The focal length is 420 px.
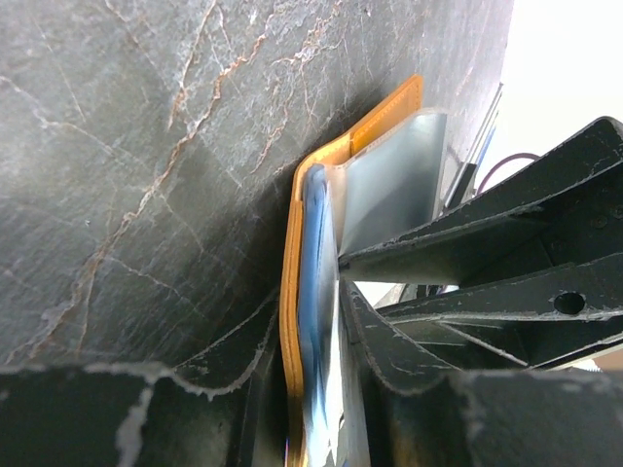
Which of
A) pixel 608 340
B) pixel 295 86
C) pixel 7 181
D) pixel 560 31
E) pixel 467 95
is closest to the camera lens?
pixel 7 181

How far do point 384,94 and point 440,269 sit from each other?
0.083 meters

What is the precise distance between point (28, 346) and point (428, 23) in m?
0.232

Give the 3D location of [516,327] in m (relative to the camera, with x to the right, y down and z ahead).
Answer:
(0.087, 0.040, 0.175)

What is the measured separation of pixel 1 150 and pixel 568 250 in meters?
0.184

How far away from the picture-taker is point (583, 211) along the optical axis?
0.165m

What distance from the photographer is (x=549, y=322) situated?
167mm

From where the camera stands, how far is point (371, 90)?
177 millimetres

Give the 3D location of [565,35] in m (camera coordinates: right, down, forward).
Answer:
(0.336, -0.263, 0.547)

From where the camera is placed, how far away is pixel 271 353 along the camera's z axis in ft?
0.287

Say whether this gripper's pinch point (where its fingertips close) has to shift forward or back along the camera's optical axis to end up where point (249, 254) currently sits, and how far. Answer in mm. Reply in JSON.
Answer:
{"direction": "back", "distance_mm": 23}

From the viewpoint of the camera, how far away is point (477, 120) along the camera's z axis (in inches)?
18.64

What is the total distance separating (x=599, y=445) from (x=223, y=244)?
0.096 metres

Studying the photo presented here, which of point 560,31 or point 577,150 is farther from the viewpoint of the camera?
point 560,31

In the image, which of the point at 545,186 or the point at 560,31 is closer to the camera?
the point at 545,186

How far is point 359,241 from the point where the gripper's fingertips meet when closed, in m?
0.041

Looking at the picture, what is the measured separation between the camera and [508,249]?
18.3 centimetres

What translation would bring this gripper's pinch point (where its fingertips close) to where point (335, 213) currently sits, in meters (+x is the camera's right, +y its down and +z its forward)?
(0.008, -0.026, 0.004)

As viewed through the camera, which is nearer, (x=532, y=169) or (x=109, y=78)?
(x=109, y=78)

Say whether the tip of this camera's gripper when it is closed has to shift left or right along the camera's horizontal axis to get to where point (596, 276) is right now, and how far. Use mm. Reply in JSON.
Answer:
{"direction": "right", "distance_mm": 95}

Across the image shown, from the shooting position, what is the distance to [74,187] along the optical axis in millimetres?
73

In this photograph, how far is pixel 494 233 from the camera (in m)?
0.169

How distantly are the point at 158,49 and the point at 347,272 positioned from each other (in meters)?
0.116

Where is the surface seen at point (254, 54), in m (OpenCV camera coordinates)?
(-0.014, -0.045, 0.106)

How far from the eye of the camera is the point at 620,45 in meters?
0.521

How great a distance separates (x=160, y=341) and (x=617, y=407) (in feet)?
0.305

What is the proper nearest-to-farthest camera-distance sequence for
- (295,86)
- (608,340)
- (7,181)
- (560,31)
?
(7,181), (295,86), (608,340), (560,31)
